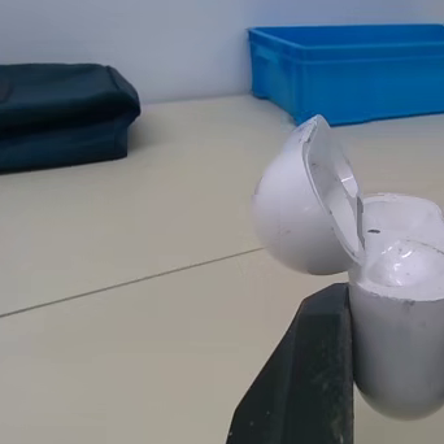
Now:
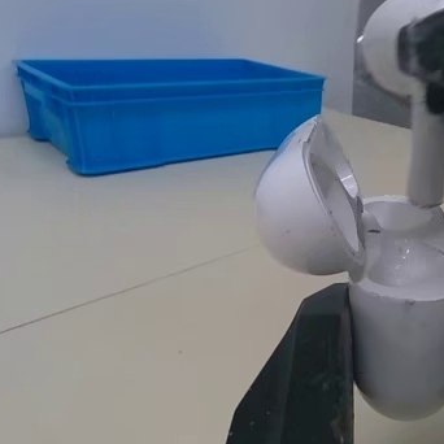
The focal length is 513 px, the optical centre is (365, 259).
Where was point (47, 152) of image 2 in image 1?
[268, 109]
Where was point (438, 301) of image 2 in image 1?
moved
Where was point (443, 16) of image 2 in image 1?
moved
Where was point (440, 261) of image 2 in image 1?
moved
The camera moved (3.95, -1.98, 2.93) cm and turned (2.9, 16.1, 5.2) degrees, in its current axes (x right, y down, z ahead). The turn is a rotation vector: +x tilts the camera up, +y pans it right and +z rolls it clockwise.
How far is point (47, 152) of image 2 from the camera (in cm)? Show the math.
Match in image 1: (268, 109)
Lens distortion: too large to triangulate
Estimated depth ≈ 54.2 cm
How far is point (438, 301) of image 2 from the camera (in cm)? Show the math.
Match in image 1: it moved, so can't triangulate
Estimated depth ≈ 7.9 cm
